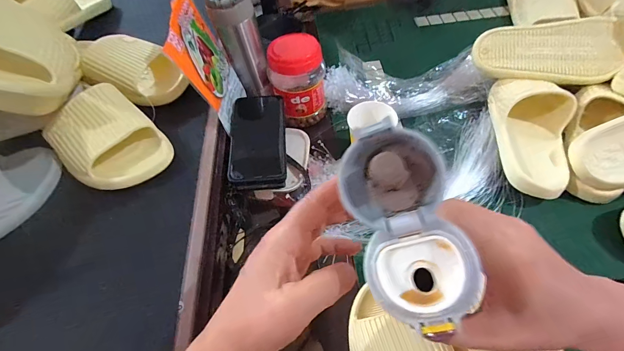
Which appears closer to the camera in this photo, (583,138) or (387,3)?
(583,138)

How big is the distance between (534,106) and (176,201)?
55.5 cm

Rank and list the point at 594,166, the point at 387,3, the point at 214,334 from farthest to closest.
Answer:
1. the point at 387,3
2. the point at 594,166
3. the point at 214,334

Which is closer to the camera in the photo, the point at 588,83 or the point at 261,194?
the point at 261,194

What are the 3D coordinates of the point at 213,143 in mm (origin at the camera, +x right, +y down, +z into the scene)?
(-135, -43, 429)

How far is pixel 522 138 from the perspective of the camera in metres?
0.473

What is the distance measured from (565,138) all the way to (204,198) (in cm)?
55.3

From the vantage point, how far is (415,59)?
691mm

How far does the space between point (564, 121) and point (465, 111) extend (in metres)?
0.136

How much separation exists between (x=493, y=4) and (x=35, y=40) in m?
0.904

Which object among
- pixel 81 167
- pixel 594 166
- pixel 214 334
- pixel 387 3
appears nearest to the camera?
pixel 214 334

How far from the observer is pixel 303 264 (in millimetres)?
249

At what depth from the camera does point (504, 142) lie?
468mm

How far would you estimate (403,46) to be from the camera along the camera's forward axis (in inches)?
27.86

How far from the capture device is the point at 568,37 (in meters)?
0.503

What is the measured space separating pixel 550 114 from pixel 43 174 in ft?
2.345

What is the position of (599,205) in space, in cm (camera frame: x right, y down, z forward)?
(39.7, 4.2, 43.3)

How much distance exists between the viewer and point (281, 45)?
49.1cm

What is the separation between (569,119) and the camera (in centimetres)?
46.5

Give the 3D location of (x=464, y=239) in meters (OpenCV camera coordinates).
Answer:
(0.085, 0.036, 0.175)

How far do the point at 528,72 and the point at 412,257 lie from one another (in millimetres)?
499

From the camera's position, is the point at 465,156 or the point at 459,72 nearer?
the point at 465,156

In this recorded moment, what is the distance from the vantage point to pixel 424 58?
686 millimetres
